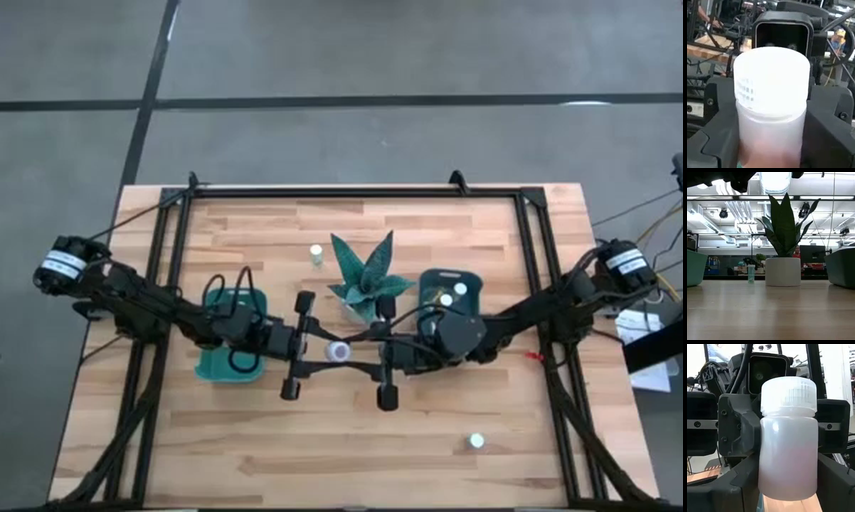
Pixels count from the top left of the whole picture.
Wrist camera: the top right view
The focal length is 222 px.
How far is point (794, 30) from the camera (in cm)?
17.2
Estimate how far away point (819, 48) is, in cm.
17.6
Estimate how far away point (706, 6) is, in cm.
268.7
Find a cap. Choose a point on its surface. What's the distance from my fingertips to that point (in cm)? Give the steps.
Where the fingertips would meet: at (774, 113), depth ~ 10.9 cm
Cap: at (771, 80), depth ~ 7.9 cm
Forward = object depth - fingertip depth = 7.9 - 10.9 = -3.0 cm
Right of the fingertips ~ -0.4 cm
Down from the fingertips ~ -1.7 cm
Straight-line distance = sqrt(forward**2 + right**2 + down**2) = sqrt((-3.0)**2 + (-0.4)**2 + (-1.7)**2) = 3.5 cm
